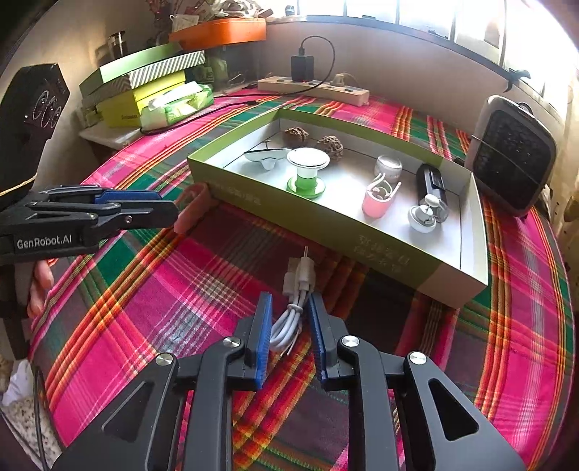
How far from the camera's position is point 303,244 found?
0.509 ft

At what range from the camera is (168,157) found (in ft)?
0.814

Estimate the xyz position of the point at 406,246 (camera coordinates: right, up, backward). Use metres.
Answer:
(0.063, -0.002, -0.107)

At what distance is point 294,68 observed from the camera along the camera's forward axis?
15.00 inches

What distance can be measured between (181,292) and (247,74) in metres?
0.646

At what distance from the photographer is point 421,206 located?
0.150 m

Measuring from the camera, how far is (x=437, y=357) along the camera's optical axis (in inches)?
3.97

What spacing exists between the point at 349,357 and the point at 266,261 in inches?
3.54

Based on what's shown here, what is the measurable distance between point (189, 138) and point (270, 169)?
6.58 inches

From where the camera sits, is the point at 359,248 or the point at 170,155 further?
the point at 170,155

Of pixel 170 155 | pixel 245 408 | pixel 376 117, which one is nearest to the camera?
pixel 245 408

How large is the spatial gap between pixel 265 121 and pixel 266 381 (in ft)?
0.828

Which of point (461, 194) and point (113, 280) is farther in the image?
point (461, 194)

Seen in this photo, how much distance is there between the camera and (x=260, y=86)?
436mm

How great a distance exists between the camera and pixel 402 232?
0.159 meters

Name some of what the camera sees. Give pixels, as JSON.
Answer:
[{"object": "dark grille", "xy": [514, 156]}]

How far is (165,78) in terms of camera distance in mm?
332

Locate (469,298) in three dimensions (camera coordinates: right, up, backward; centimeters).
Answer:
(11.3, -3.4, -10.2)
